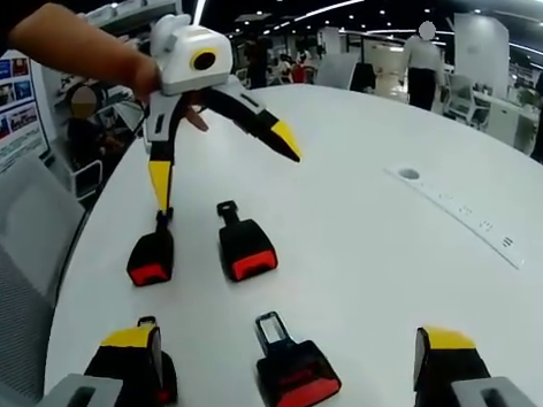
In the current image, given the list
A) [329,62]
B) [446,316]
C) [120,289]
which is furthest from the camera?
[329,62]

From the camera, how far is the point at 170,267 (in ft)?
0.863

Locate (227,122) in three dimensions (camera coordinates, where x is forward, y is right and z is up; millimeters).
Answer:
(874, -166, 307)

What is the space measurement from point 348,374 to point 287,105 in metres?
1.023

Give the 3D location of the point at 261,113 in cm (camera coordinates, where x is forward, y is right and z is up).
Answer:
(24.6, -1.1, 9.6)

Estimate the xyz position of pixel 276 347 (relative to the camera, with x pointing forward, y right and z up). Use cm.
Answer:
(16.0, 0.3, -10.8)

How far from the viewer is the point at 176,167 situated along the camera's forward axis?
21.68 inches

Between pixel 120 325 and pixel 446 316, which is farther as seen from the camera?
pixel 120 325

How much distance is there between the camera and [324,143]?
0.554 metres

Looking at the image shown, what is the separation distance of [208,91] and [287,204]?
0.190 meters

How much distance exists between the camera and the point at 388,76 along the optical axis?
4658 millimetres

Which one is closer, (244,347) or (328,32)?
(244,347)

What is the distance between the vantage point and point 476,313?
0.156 m

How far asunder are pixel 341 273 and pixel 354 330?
67 mm

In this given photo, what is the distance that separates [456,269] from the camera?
8.13 inches

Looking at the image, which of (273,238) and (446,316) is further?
(273,238)

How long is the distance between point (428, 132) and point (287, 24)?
266.46 inches

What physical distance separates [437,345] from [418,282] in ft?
0.511

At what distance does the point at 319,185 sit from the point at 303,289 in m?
0.204

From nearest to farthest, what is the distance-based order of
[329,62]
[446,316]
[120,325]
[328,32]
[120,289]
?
[446,316]
[120,325]
[120,289]
[329,62]
[328,32]

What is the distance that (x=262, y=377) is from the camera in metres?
0.136

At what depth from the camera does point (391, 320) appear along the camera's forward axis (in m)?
0.178

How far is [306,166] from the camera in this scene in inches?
17.89
